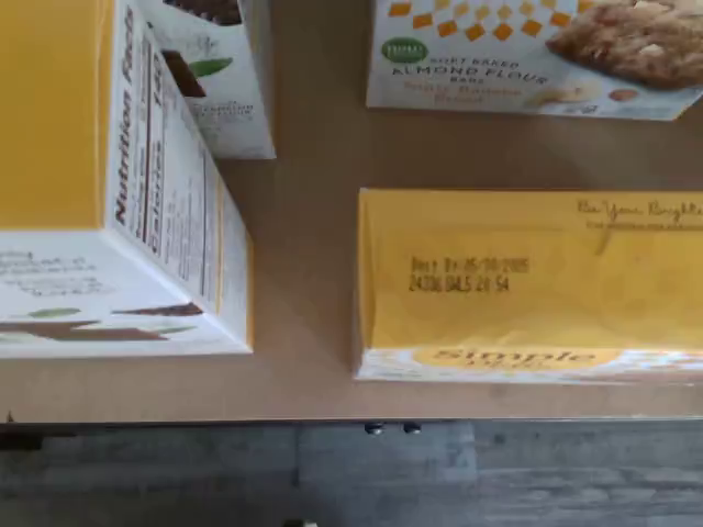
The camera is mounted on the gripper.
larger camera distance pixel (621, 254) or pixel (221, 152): Pixel (221, 152).
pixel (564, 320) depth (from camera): 0.172 metres.
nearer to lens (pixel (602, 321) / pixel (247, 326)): Pixel (602, 321).
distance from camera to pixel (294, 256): 0.311 metres.
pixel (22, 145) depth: 0.110 metres.
